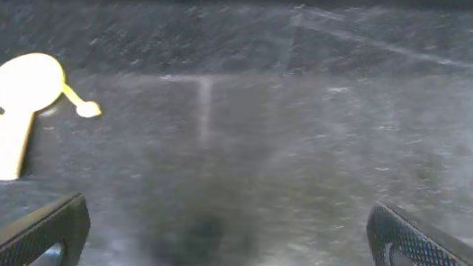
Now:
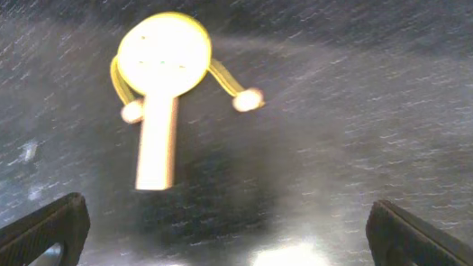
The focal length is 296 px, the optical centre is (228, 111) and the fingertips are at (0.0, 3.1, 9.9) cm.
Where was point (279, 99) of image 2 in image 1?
[118, 108]
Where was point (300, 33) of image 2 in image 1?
[139, 60]
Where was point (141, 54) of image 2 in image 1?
[5, 80]
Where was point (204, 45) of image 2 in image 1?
[58, 72]
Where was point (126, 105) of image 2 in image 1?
out of view
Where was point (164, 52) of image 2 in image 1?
[23, 78]
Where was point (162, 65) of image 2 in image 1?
[23, 87]
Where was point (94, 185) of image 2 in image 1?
out of view
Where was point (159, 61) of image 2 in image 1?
[21, 85]
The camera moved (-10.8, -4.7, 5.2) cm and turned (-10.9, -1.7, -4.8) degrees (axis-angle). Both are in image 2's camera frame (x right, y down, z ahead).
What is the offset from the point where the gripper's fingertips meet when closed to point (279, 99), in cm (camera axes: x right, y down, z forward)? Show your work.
In image 1: (118, 108)
Lens distortion: small
Corrected for the turn = (118, 108) rotated by (10.9, 1.7, 4.8) degrees = (129, 42)
Shift in x = 129 - 279 = -150 px
Pixels from centre = 129 - 228 = -99 px
Depth = (focal length * move right - pixels from centre * move ahead) / shift = (296 * (-10.8) - (-99) * 5.2) / (-150) = (-3196.8 - (-514.8)) / (-150) = -2682 / (-150) = 17.9 cm
Right of the camera = (x - centre x) * depth / focal length = (279 - 228) * 17.9 / 296 = 3.1 cm
Down from the camera = (y - centre y) * depth / focal length = (99 - 111) * 17.9 / 296 = -0.7 cm
From the fingertips = (right, down, depth) - fingertips = (3.1, -0.7, 17.9) - (0.0, 3.1, 9.9) = (3.1, -3.8, 8.0) cm
Between the fingers? no
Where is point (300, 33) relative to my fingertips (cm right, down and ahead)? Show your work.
In image 1: (139, 60)
Lens distortion: small
Corrected for the turn = (139, 60) rotated by (10.9, 1.7, 4.8) degrees = (151, -7)
Shift in x = 151 - 300 = -149 px
Pixels from centre = 151 - 228 = -77 px
Depth = (focal length * move right - pixels from centre * move ahead) / shift = (296 * (-10.8) - (-77) * 5.2) / (-149) = (-3196.8 - (-400.4)) / (-149) = -2796.4 / (-149) = 18.8 cm
Right of the camera = (x - centre x) * depth / focal length = (300 - 228) * 18.8 / 296 = 4.6 cm
Down from the camera = (y - centre y) * depth / focal length = (33 - 111) * 18.8 / 296 = -5.0 cm
From the fingertips = (right, down, depth) - fingertips = (4.6, -5.0, 18.8) - (0.0, 3.1, 9.9) = (4.6, -8.1, 8.9) cm
Between the fingers? no
